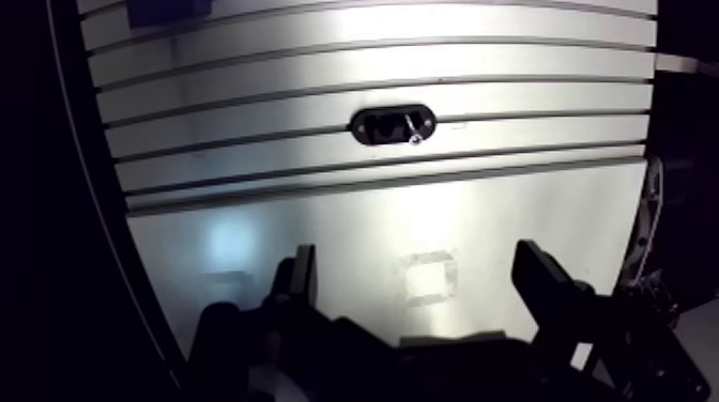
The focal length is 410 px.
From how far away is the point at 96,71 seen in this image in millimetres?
433

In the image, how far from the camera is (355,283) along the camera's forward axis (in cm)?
59.3

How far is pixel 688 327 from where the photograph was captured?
1717 mm

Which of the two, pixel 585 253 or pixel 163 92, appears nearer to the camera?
pixel 163 92

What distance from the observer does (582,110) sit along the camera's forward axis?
0.50 metres

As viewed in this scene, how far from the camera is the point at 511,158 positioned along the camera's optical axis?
0.53 m

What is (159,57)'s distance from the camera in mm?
435

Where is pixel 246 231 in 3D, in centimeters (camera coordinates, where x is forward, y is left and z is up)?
(54.0, 13.0, -3.5)

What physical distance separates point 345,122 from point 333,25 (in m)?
0.12

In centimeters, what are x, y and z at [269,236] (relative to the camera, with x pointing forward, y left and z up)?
(54.6, 10.1, -4.3)

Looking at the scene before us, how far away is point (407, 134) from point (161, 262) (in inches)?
15.23

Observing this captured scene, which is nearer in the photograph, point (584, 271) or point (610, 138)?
point (610, 138)

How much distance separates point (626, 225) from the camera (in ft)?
1.89

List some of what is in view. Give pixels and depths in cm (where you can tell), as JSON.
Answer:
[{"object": "black oval holder", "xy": [393, 125], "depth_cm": 47.7}, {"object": "smooth plate", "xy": [321, 235]}]

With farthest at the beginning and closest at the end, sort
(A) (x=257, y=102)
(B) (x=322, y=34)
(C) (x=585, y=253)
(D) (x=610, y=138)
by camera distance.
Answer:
(C) (x=585, y=253), (D) (x=610, y=138), (A) (x=257, y=102), (B) (x=322, y=34)

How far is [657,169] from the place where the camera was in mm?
530

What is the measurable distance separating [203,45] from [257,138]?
134mm

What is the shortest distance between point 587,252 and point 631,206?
0.11m
